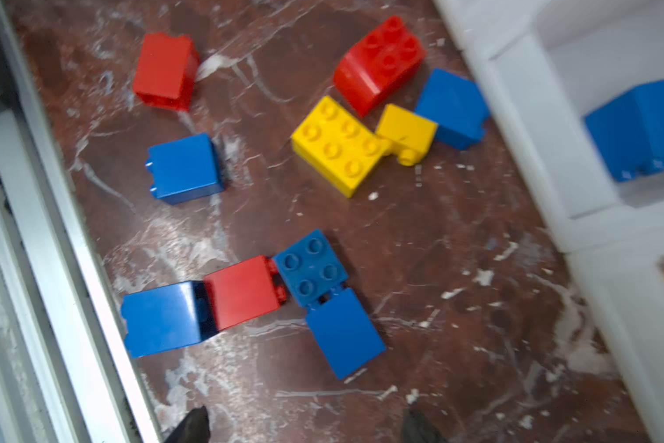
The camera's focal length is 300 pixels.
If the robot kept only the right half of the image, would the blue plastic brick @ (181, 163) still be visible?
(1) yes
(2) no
(2) no
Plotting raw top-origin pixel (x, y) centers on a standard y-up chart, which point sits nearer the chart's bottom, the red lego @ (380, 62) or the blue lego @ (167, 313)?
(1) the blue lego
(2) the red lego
(2) the red lego
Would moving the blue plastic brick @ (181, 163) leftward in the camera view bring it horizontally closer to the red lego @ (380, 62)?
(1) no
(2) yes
(1) no
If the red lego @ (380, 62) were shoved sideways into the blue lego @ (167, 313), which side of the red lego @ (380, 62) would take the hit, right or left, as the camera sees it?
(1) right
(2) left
(2) left
